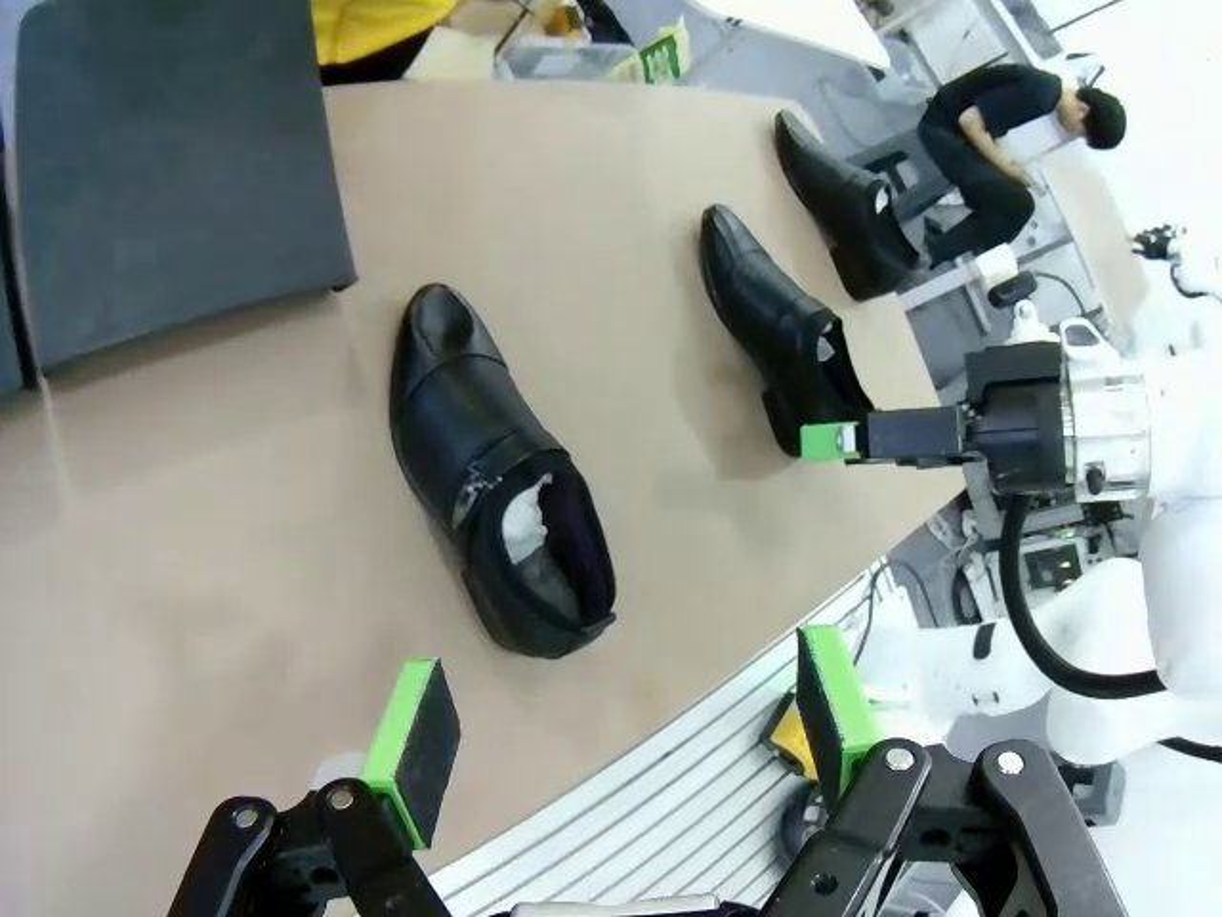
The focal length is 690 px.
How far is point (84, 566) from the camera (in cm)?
33.6
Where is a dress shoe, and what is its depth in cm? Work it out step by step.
Position in the image: (478, 453)
Endpoints: (405, 312), (583, 644)
Size in the image = √((583 − 405)² + (644 − 312)²) = 377 px
True size ≈ 25.9 cm
Depth = focal length × true size ÷ size in the image = 690 × 25.9 ÷ 377 = 47.4 cm
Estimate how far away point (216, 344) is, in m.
0.411
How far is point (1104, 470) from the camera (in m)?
0.331
